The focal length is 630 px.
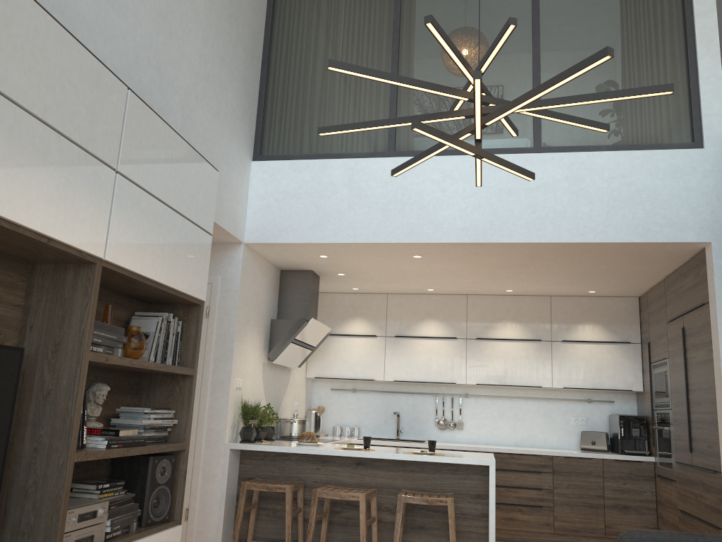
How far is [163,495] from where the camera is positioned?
126 inches

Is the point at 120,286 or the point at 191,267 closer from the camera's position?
the point at 120,286

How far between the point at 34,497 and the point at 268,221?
2954mm

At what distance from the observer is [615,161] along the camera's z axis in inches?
182

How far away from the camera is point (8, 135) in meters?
2.06

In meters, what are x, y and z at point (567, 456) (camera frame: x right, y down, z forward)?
(1.94, 1.74, 5.89)

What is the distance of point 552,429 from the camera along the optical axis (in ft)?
21.4

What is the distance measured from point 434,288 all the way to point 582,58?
2.59 metres

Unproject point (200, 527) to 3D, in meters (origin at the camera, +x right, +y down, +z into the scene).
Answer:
(-1.17, 1.88, 4.58)

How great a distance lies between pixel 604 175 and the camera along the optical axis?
461 cm

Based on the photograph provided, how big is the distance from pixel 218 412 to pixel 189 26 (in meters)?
2.75

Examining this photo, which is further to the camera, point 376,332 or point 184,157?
point 376,332

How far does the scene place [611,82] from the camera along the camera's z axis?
480cm

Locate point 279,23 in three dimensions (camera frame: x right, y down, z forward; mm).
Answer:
(-713, -2164, 5475)

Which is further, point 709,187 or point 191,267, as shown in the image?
point 709,187

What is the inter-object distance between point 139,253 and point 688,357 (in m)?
4.13

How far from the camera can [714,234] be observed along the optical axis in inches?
172

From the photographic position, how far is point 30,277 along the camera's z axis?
2.62 metres

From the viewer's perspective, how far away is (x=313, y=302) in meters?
5.92

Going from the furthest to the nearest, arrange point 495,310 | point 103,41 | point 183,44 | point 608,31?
point 495,310, point 608,31, point 183,44, point 103,41

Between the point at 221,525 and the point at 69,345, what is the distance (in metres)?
2.57

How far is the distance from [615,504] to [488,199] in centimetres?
318

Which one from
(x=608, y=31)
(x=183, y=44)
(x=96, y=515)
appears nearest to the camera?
(x=96, y=515)
